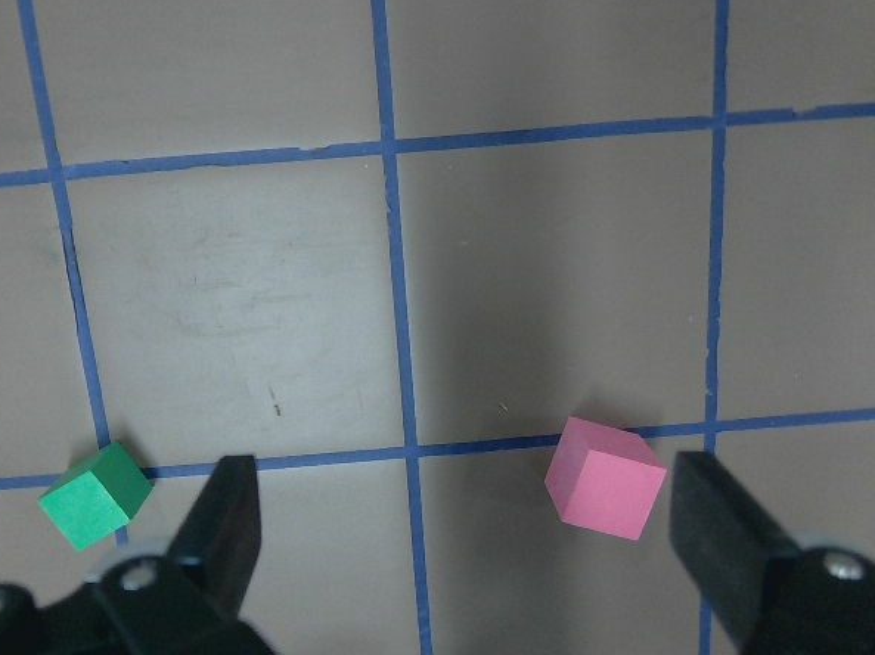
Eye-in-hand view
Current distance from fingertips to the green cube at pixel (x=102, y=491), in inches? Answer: 16.6
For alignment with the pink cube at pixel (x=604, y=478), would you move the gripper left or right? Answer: right
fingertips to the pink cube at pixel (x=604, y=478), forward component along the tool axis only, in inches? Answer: 12.1
